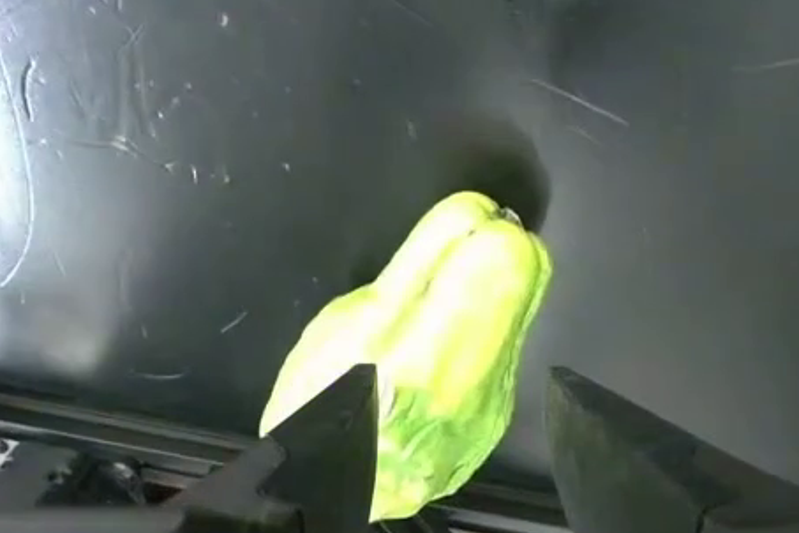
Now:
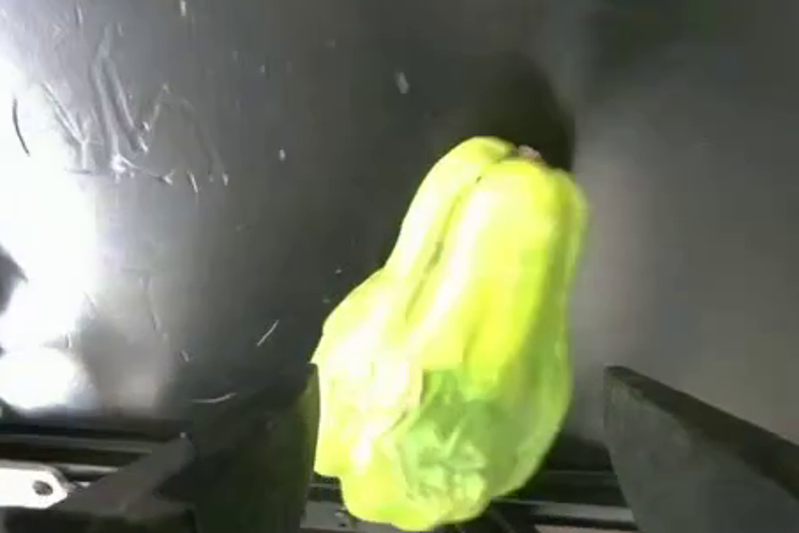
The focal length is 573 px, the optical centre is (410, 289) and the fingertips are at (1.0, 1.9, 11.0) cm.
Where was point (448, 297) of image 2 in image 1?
[430, 327]
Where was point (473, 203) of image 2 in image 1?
[463, 252]
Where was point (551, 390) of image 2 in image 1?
[495, 416]
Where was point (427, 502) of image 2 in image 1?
[377, 498]
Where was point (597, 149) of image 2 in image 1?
[561, 216]
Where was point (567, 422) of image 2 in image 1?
[500, 444]
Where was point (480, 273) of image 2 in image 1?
[460, 312]
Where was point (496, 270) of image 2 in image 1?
[474, 311]
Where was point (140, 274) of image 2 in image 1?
[116, 248]
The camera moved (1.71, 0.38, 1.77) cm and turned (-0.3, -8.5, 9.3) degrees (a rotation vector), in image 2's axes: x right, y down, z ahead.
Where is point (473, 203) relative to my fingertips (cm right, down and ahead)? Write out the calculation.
In image 1: (463, 252)
Lens distortion: small
Corrected for the turn = (463, 252) rotated by (0.3, 8.5, -9.3) degrees = (543, 233)
Shift in x = 543 - 473 = 70 px
Pixels from centre = 543 - 410 = 133 px
Depth = (focal length × move right - pixels from centre × move ahead) / shift = (573 × 1.71 - 133 × 1.77) / 70 = (979.83 - 235.41) / 70 = 744.42 / 70 = 10.6 cm
Right of the camera = (x - centre x) × depth / focal length = (473 - 410) × 10.6 / 573 = 1.2 cm
Down from the camera = (y - centre y) × depth / focal length = (203 - 289) × 10.6 / 573 = -1.6 cm
From the fingertips = (right, down, depth) - fingertips = (1.2, -1.6, 10.6) - (1.0, 1.9, 11.0) = (0.2, -3.5, -0.4) cm
Between the fingers? no
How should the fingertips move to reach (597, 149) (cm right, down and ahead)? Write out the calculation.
In image 1: (561, 216)
Lens distortion: small
Corrected for the turn = (561, 216) rotated by (0.3, 8.5, -9.3) degrees = (641, 177)
Shift in x = 641 - 597 = 44 px
Pixels from centre = 641 - 410 = 231 px
Depth = (focal length × move right - pixels from centre × move ahead) / shift = (573 × 1.71 - 231 × 1.77) / 44 = (979.83 - 408.87) / 44 = 570.96 / 44 = 13.0 cm
Right of the camera = (x - centre x) × depth / focal length = (597 - 410) × 13.0 / 573 = 4.2 cm
Down from the camera = (y - centre y) × depth / focal length = (149 - 289) × 13.0 / 573 = -3.2 cm
From the fingertips = (right, down, depth) - fingertips = (4.2, -3.2, 13.0) - (1.0, 1.9, 11.0) = (3.2, -5.1, 2.0) cm
Between the fingers? no
